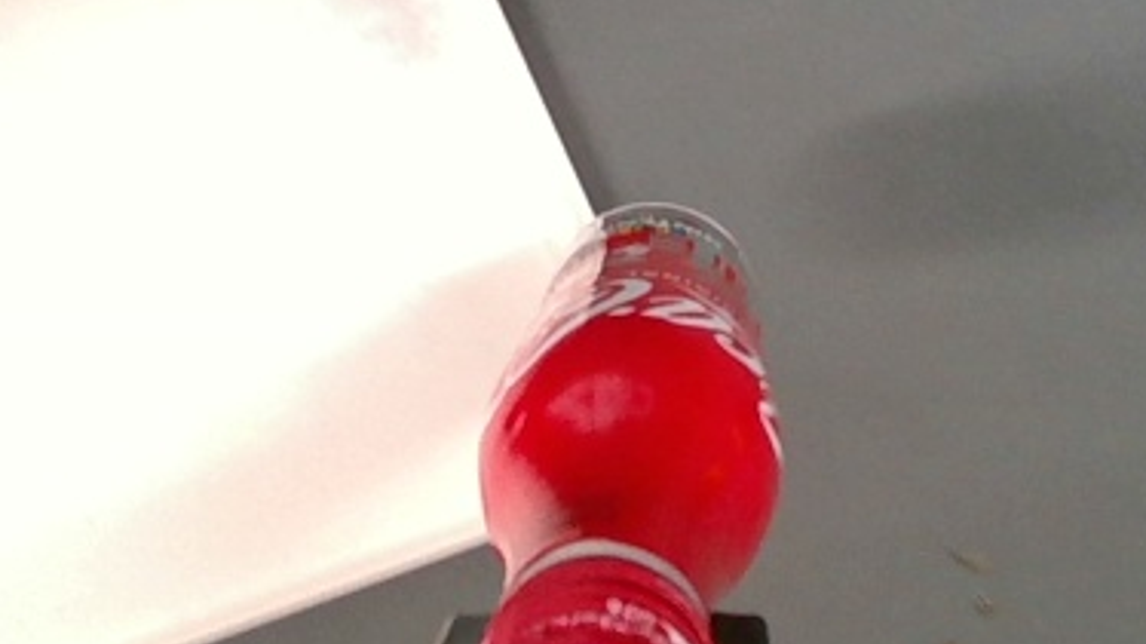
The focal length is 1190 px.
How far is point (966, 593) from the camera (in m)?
0.478
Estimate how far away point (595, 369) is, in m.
0.181
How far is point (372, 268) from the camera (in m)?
0.433
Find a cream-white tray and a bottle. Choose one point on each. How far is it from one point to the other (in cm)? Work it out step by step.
Cream-white tray: pixel (72, 305), depth: about 43.7 cm
Bottle: pixel (623, 427), depth: about 17.3 cm
Offset across the image: about 21.5 cm
Depth offset = 43.7 - 17.3 = 26.4 cm
Total distance = sqrt(offset across the image^2 + depth offset^2) = sqrt(21.5^2 + 26.4^2) = 34.0 cm
